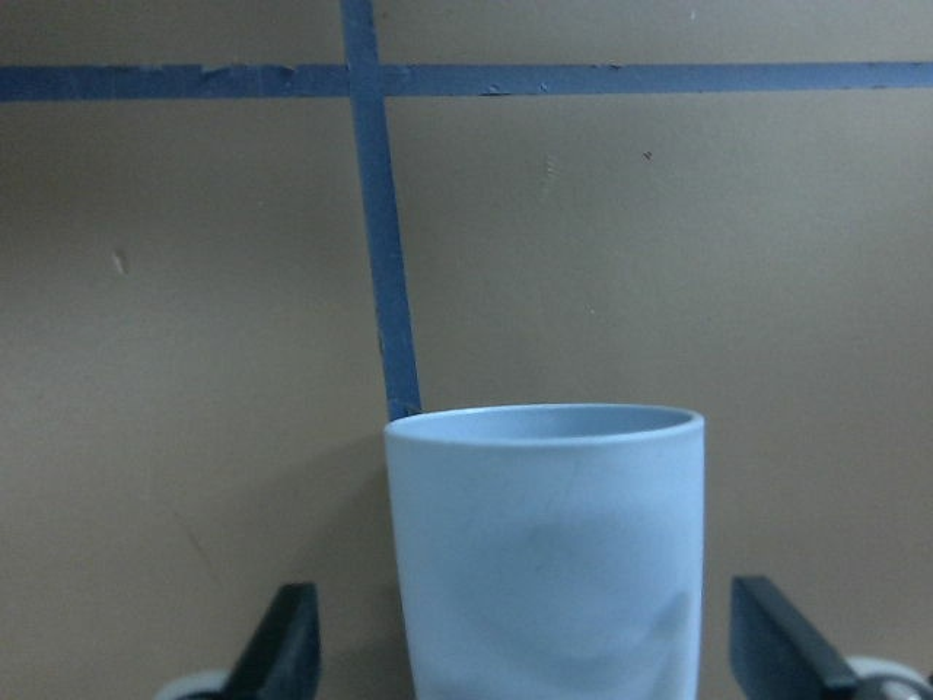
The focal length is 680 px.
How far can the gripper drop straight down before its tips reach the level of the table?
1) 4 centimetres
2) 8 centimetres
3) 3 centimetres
1)
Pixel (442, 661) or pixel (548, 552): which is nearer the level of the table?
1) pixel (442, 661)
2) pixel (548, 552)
1)
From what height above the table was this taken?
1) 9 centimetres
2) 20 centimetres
2)
